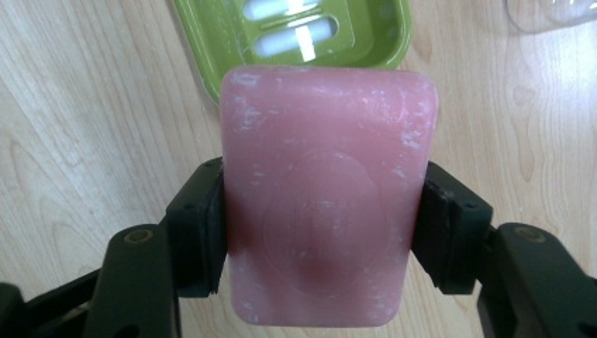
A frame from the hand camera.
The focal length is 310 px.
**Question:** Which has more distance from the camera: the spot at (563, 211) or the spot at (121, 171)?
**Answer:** the spot at (563, 211)

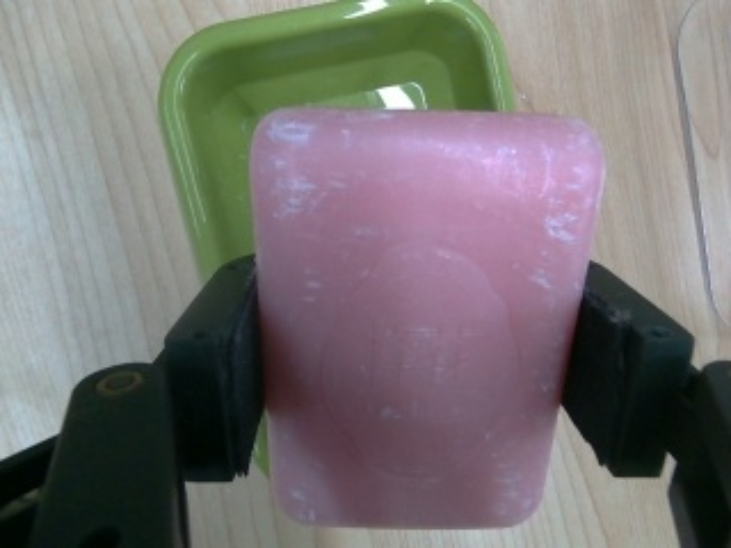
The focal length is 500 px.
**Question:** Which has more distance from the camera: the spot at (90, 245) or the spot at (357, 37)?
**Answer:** the spot at (90, 245)

